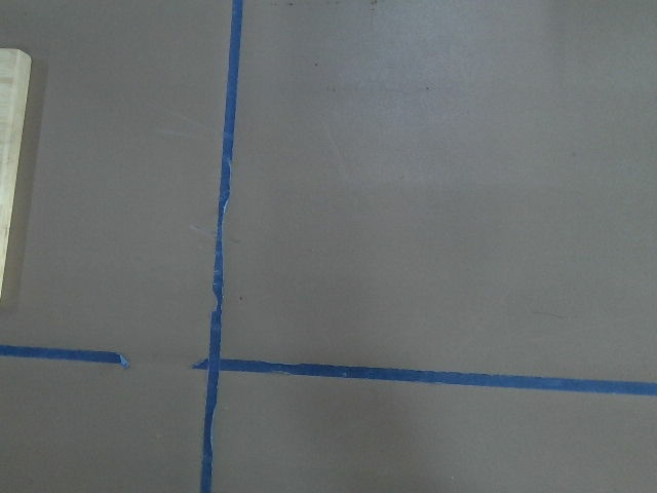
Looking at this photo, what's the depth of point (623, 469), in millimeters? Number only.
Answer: 367
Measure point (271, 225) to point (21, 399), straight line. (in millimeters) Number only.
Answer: 278
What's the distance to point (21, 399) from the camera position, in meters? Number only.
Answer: 0.428
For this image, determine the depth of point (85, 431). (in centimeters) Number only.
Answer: 41.9
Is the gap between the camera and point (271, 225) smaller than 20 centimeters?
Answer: No
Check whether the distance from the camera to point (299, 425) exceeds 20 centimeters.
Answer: Yes
